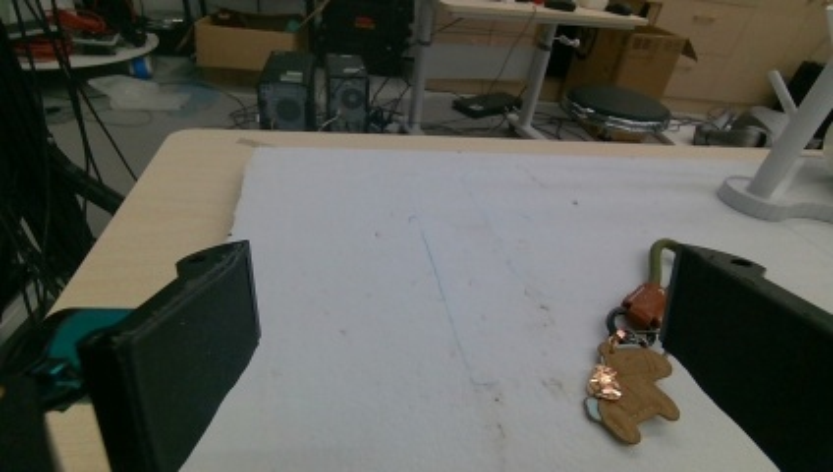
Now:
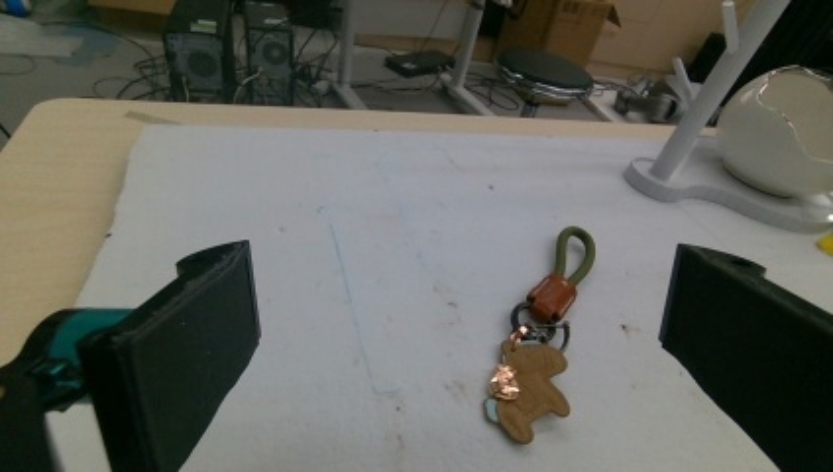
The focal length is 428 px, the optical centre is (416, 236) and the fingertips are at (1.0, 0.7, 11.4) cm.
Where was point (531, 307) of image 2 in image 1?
[627, 313]
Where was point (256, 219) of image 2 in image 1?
[354, 225]
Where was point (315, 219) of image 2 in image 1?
[407, 226]
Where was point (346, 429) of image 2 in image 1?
[447, 414]
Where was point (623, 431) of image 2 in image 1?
[743, 443]
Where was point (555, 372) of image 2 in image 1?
[659, 376]
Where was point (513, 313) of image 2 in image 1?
[609, 318]
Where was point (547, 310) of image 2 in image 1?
[645, 317]
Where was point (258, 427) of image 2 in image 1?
[364, 406]
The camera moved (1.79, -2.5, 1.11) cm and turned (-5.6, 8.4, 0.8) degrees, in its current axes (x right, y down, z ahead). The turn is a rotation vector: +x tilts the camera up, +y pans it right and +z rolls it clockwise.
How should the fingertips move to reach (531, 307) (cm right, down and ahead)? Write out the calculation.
Same point in image 1: (627, 313)
Lens distortion: small
Without the rotation = (627, 313) rotated by (5.6, -8.4, -0.8) degrees = (552, 265)
Parallax in y = 265 - 307 = -42 px
Pixels from centre = 265 - 236 = 29 px
Depth = (focal length × move down - pixels from centre × move ahead) / parallax = (428 × (-2.5) - 29 × 1.11) / (-42) = (-1070 - 32.19) / (-42) = -1102.19 / (-42) = 26.2 cm
Right of the camera = (x - centre x) × depth / focal length = (531 - 416) × 26.2 / 428 = 7.0 cm
Down from the camera = (y - centre y) × depth / focal length = (307 - 236) × 26.2 / 428 = 4.3 cm
Offset = (right, down, depth) - fingertips = (7.0, 4.3, 26.2) - (1.0, 0.7, 11.4) = (6.0, 3.6, 14.8) cm
Is that point where the fingertips would close? no
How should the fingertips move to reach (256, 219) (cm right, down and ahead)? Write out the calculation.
Same point in image 1: (354, 225)
Lens distortion: small
Without the rotation = (354, 225) rotated by (5.6, -8.4, -0.8) degrees = (287, 183)
Parallax in y = 183 - 219 = -36 px
Pixels from centre = 183 - 236 = -53 px
Depth = (focal length × move down - pixels from centre × move ahead) / parallax = (428 × (-2.5) - (-53) × 1.11) / (-36) = (-1070 - (-58.83)) / (-36) = -1011.17 / (-36) = 28.1 cm
Right of the camera = (x - centre x) × depth / focal length = (256 - 416) × 28.1 / 428 = -10.5 cm
Down from the camera = (y - centre y) × depth / focal length = (219 - 236) × 28.1 / 428 = -1.1 cm
Offset = (right, down, depth) - fingertips = (-10.5, -1.1, 28.1) - (1.0, 0.7, 11.4) = (-11.5, -1.8, 16.7) cm
Is that point where the fingertips would close? no
